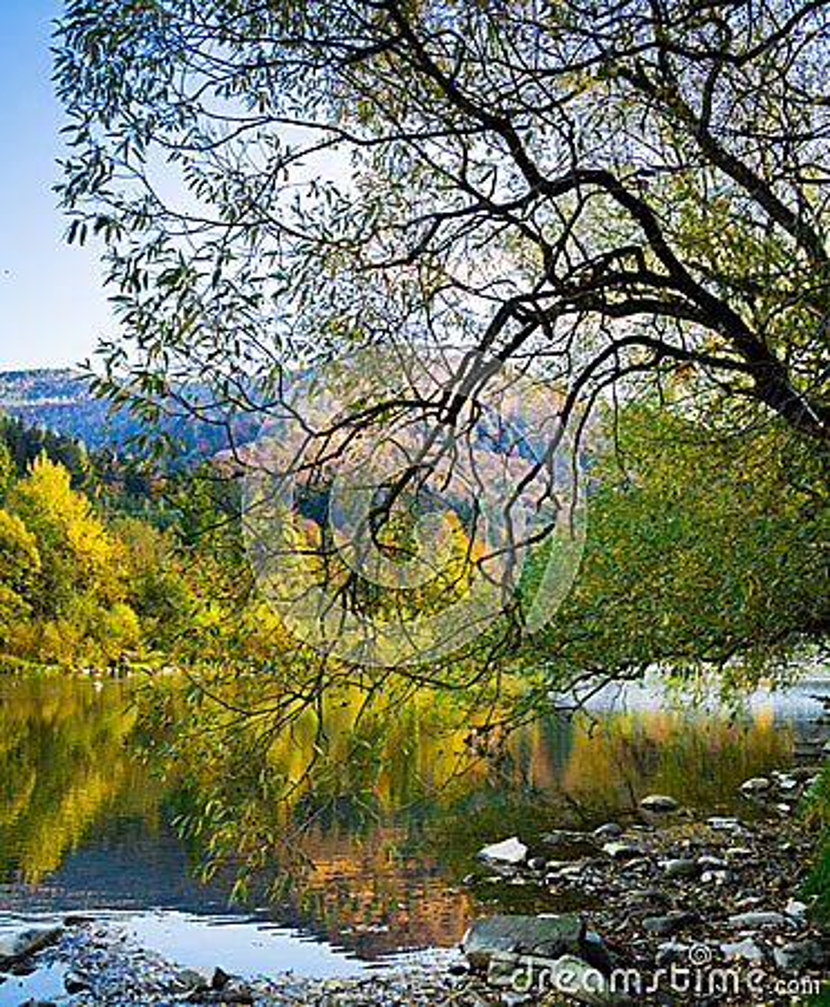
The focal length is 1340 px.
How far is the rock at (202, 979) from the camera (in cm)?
685.9
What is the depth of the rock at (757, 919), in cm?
735.2
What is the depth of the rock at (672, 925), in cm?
753.1
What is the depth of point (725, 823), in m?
10.934
